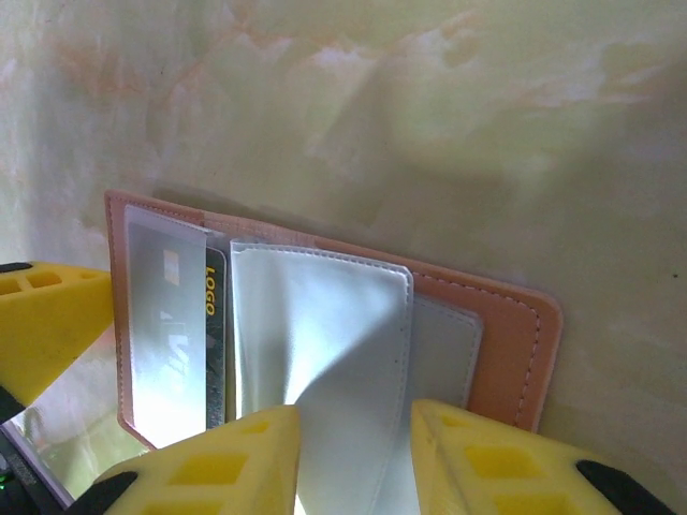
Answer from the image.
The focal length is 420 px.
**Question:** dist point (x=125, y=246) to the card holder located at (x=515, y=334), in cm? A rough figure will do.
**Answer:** 14

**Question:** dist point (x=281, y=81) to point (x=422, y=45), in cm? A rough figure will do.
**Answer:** 4

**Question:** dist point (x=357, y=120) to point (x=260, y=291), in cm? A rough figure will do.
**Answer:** 5

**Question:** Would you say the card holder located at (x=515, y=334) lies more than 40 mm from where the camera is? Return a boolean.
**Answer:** true

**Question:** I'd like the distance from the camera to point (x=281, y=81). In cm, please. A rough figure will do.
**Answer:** 11

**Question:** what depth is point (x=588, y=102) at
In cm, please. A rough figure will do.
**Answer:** 7

